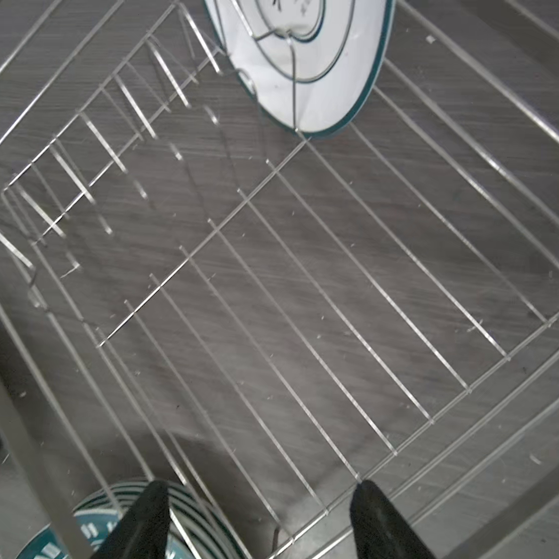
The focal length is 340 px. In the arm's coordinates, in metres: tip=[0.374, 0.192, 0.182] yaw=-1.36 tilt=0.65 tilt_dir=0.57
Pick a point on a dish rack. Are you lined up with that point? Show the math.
Dish rack: at (332, 312)
Where the gripper would land, going straight down: (316, 405)
Gap right in the image ≈ 0.014 m
Gap up in the image ≈ 0.066 m
Image right, in the arm's axes = (cos(yaw), sin(yaw)) = (cos(-1.36), sin(-1.36)) = (0.209, -0.978)
Image up, in the arm's axes = (-sin(yaw), cos(yaw)) = (0.978, 0.209)
Move = gap right × image right + gap up × image up = 0.014 × (0.209, -0.978) + 0.066 × (0.978, 0.209) = (0.067, 0.000) m
Goal = tip + move = (0.374, 0.192) + (0.067, 0.000) = (0.441, 0.192) m
Distance to move = √(0.067² + 0.000²) = 0.067 m
Lined up (within 0.02 m)? 0.067 ≥ 0.02, so no
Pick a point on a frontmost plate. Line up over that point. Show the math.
Frontmost plate: at (339, 30)
Where the gripper would land, going straight down: (316, 405)
Gap right in the image ≈ 0.026 m
Gap up in the image ≈ 0.201 m
Image right, in the arm's axes = (cos(yaw), sin(yaw)) = (cos(-1.36), sin(-1.36)) = (0.209, -0.978)
Image up, in the arm's axes = (-sin(yaw), cos(yaw)) = (0.978, 0.209)
Move = gap right × image right + gap up × image up = 0.026 × (0.209, -0.978) + 0.201 × (0.978, 0.209) = (0.202, 0.017) m
Goal = tip + move = (0.374, 0.192) + (0.202, 0.017) = (0.576, 0.209) m
Distance to move = √(0.202² + 0.017²) = 0.203 m
Lined up before moving (within 0.02 m)? 0.203 ≥ 0.02, so no
